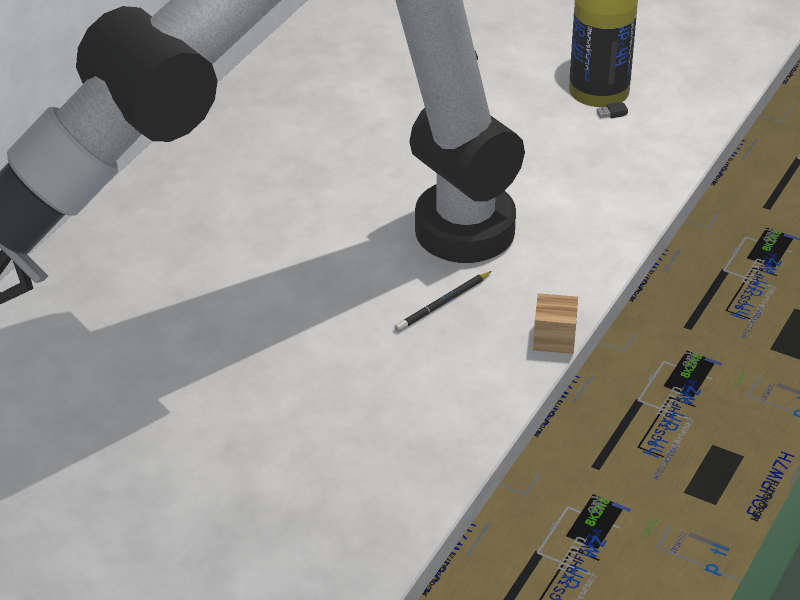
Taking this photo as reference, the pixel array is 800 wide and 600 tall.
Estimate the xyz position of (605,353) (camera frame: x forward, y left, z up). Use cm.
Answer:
(298.8, -32.7, -8.5)

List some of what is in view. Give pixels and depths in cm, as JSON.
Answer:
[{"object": "block", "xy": [555, 323], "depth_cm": 173.9}, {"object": "plug", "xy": [613, 110], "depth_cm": 203.8}]

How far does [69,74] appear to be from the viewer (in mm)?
2144

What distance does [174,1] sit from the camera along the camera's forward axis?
146.1 centimetres

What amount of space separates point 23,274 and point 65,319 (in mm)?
327

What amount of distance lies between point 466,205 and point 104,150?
485 mm

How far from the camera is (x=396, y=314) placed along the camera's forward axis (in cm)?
180.5

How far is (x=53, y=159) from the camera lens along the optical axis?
1437 millimetres

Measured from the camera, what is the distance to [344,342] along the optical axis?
1775mm

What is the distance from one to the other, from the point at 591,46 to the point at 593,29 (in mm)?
22

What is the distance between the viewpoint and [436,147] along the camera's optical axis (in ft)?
5.908

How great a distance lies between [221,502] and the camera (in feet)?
5.325

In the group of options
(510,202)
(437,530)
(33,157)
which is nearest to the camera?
(33,157)

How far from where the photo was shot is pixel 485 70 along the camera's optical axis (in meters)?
2.113

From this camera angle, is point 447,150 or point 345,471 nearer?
point 345,471

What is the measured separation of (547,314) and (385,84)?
0.457 metres

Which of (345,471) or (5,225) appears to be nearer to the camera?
(5,225)

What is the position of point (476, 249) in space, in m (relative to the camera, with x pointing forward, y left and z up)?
(1.846, -0.075, 0.050)
